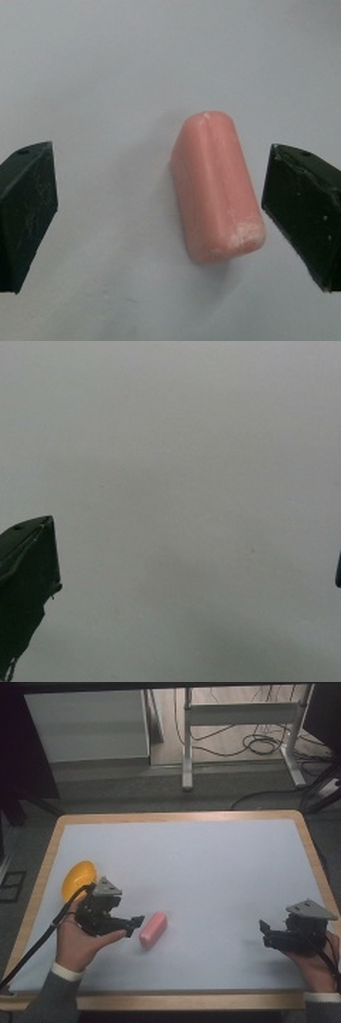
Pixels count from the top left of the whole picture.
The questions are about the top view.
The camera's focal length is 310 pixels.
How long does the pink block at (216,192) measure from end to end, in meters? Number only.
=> 0.076
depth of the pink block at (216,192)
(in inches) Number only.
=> 5.9
